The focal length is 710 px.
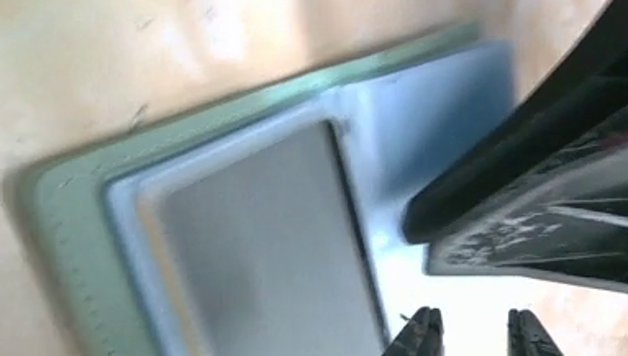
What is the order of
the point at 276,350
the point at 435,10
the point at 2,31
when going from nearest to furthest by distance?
the point at 2,31 → the point at 276,350 → the point at 435,10

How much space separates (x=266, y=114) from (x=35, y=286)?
66mm

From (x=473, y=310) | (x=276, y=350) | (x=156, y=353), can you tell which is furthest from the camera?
(x=473, y=310)

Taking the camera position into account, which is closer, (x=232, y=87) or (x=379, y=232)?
(x=232, y=87)

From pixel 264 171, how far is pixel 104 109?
4.3 centimetres

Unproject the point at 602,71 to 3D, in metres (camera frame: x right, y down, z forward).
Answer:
(0.077, -0.029, 0.182)

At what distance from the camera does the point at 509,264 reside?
0.627 feet

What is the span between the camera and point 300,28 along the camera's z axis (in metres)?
0.188

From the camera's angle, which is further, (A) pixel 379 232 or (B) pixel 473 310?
(B) pixel 473 310

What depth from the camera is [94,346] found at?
0.147m

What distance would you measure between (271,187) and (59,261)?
54 millimetres

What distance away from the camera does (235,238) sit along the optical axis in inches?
6.81

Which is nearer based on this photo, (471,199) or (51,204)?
(51,204)

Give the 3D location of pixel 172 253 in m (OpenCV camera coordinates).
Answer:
(-0.029, 0.016, 0.160)

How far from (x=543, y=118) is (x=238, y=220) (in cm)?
8.4

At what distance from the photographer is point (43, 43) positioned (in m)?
0.141

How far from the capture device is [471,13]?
0.819 feet

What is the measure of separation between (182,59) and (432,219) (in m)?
0.077

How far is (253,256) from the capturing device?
0.581ft

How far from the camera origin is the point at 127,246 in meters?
0.153

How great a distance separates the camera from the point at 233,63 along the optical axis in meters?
0.172

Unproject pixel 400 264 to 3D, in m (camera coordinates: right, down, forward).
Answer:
(0.027, 0.027, 0.220)

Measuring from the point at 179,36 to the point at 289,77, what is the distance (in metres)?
0.033
